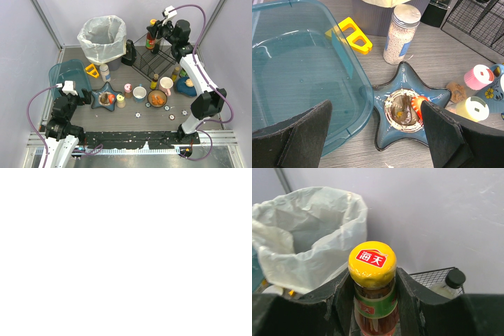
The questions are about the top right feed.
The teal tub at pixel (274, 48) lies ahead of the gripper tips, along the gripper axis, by 9.5 in.
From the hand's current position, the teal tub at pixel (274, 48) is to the left.
